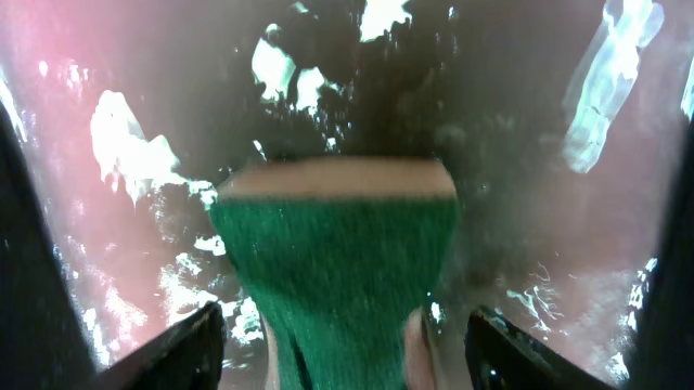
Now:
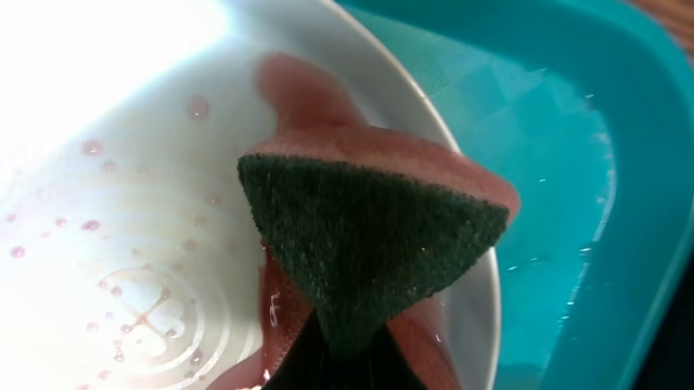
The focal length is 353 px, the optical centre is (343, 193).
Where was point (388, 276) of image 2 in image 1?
moved
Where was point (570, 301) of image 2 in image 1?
out of view
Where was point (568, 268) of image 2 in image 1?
out of view
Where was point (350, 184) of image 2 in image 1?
moved
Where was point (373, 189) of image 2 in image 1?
moved
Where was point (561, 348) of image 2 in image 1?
out of view
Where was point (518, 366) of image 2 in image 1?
out of view
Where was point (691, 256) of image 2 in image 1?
out of view
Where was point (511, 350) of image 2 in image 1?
out of view
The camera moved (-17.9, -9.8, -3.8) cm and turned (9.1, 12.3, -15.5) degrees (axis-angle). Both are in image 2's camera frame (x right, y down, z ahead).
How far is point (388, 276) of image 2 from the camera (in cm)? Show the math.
Same point in image 1: it moved, so can't triangulate
Depth by eye ≈ 6.9 cm
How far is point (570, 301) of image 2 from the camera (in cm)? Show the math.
Same point in image 1: out of view, so can't triangulate
Depth by eye ≈ 11.2 cm
